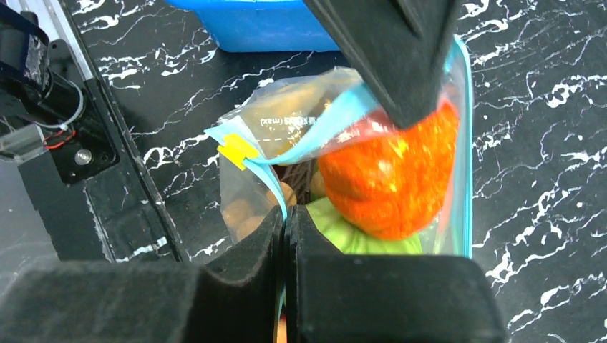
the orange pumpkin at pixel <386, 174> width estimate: 57 millimeters
